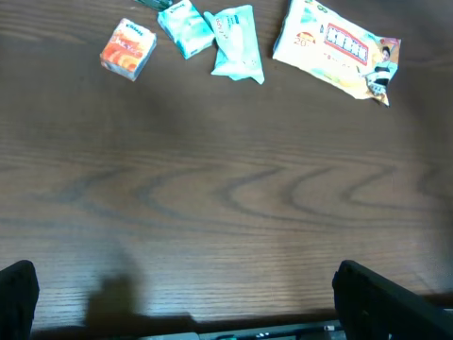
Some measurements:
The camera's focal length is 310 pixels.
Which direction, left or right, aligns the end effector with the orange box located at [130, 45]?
left

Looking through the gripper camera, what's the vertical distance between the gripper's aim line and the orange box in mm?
up 41 mm

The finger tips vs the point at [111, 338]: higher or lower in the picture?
higher

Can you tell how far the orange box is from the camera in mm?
416 mm

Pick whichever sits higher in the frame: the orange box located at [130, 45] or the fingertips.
the orange box located at [130, 45]

